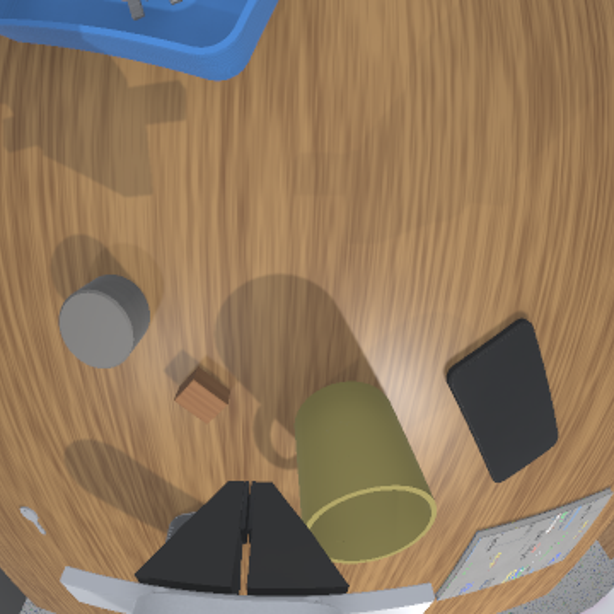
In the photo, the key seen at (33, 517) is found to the left of the gripper.
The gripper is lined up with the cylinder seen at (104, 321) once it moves 0.083 m left and 0.025 m up.
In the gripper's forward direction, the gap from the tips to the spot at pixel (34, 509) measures 0.100 m.
